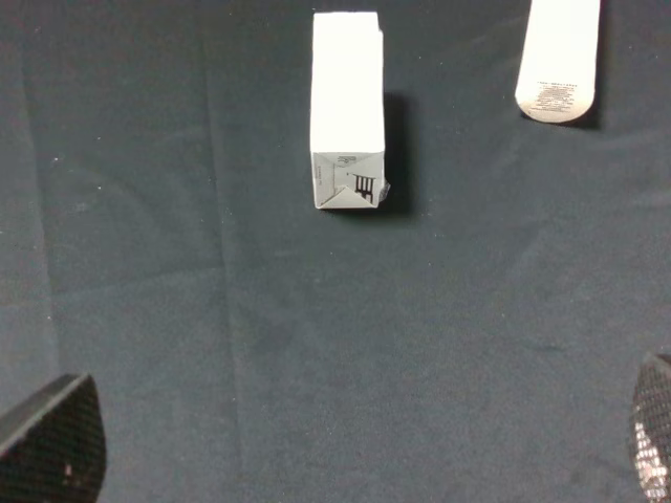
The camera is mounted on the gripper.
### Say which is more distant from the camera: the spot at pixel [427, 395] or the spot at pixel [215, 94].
spot at pixel [215, 94]

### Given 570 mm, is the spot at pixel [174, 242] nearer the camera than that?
yep

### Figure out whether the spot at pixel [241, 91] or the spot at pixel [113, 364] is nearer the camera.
spot at pixel [113, 364]

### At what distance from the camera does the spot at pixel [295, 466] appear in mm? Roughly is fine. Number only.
337

